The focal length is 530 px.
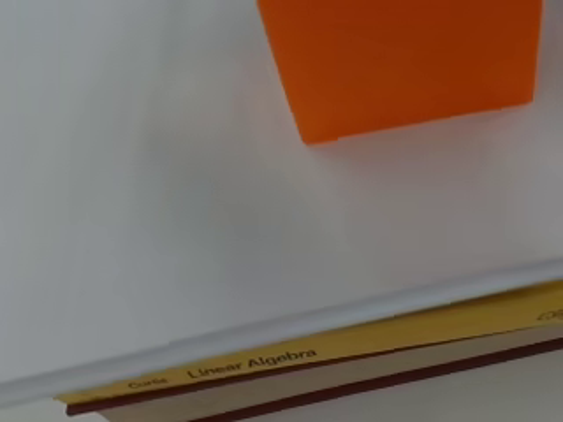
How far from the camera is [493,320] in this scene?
0.21m

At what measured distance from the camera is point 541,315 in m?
0.21

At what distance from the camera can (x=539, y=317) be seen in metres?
0.21

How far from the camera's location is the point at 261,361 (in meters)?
0.23

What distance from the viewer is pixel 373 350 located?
226 mm

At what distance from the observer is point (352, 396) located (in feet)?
0.83

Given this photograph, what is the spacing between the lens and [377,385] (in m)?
0.25

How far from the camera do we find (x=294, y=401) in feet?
0.84

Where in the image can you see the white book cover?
(176, 229)

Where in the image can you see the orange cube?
(400, 60)
